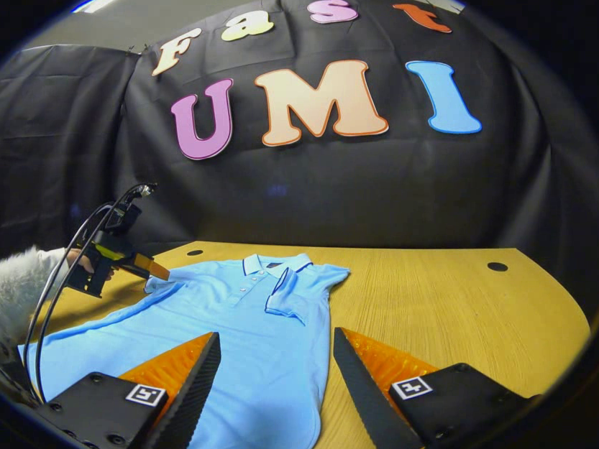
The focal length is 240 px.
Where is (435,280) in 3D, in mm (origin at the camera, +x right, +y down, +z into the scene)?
(271, 119, 385)

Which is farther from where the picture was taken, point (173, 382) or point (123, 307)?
point (123, 307)

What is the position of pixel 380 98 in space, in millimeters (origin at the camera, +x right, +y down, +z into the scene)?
(233, -398, 522)

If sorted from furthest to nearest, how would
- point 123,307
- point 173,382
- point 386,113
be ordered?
point 386,113, point 123,307, point 173,382

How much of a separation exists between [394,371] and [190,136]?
2.772ft

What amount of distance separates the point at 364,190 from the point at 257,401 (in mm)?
581

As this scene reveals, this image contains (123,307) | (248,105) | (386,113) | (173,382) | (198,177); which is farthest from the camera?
(198,177)

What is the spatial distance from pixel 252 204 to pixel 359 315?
1.689ft

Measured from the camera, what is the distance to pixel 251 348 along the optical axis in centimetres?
24.7

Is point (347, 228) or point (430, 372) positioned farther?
point (347, 228)

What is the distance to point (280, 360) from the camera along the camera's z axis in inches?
8.83

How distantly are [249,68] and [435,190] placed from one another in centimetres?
70.7

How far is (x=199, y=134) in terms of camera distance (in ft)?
2.21

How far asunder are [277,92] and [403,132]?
1.260 ft

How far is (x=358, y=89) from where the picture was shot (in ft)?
1.74

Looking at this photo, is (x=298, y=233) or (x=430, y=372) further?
(x=298, y=233)

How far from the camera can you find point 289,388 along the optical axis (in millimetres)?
179

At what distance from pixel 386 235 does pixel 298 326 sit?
0.43 meters

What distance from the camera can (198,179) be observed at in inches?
28.62

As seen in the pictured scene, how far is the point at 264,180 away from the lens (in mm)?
676

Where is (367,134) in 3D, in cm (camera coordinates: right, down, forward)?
(18.7, -27.5, 56.2)

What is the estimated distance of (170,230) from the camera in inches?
32.35

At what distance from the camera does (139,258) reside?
1.146 feet
